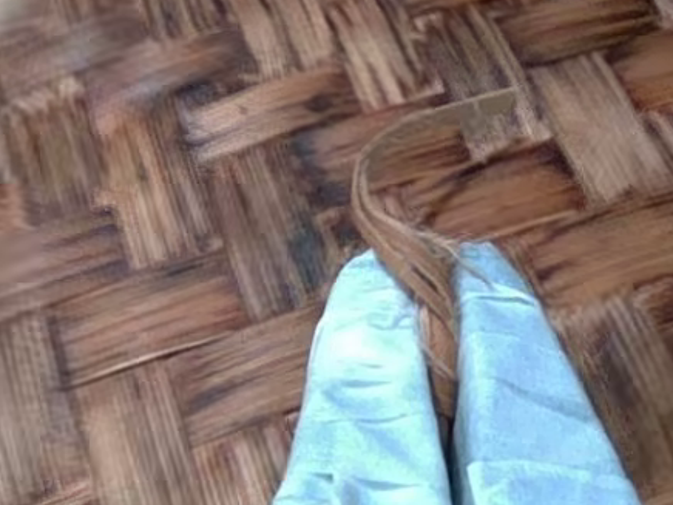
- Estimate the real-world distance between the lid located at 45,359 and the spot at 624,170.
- 10.1 cm
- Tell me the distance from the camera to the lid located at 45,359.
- 15.9 cm
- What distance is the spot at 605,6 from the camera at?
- 18.4 cm
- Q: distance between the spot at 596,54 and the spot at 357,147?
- 4.7 cm
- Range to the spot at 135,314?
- 16.1 cm
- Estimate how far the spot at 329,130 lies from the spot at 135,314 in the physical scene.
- 4.6 cm
